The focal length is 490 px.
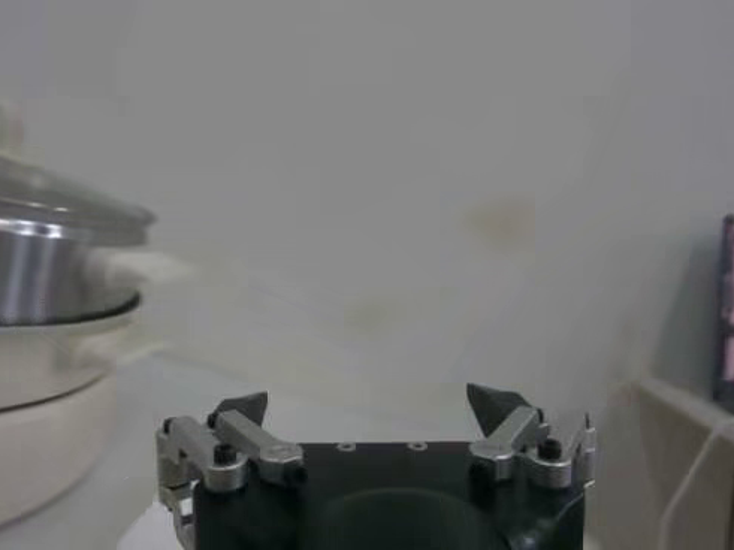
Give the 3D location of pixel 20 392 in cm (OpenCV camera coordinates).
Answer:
(-22.3, 7.5, 30.3)

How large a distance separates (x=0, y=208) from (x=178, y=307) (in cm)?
45.4

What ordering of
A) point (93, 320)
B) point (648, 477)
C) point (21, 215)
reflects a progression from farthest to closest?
point (648, 477) → point (93, 320) → point (21, 215)

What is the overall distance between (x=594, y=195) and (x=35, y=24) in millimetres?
833

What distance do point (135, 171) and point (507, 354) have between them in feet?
2.000

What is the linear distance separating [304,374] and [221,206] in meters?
0.274

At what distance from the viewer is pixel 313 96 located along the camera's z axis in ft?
2.318

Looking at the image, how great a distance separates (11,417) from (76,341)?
0.203 feet

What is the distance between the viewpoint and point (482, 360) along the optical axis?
74.6cm

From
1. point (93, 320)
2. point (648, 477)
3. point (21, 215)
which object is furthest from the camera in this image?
point (648, 477)

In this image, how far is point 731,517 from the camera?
1.768 feet

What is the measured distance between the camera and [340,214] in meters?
0.722

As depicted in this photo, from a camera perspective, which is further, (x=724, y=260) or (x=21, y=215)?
(x=724, y=260)

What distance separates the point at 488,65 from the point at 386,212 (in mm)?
256

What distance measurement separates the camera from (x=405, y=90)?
2.342 ft

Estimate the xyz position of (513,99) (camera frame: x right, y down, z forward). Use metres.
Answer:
(0.210, -0.253, 0.721)

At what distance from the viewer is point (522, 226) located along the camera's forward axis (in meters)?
0.735

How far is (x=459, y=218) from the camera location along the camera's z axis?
28.75 inches

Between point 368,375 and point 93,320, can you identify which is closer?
point 93,320

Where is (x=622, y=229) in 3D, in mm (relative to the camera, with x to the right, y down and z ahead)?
(377, -67, 740)

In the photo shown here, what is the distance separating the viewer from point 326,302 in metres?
0.730

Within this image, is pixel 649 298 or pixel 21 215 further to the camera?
pixel 649 298

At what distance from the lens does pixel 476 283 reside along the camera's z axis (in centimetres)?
73.8
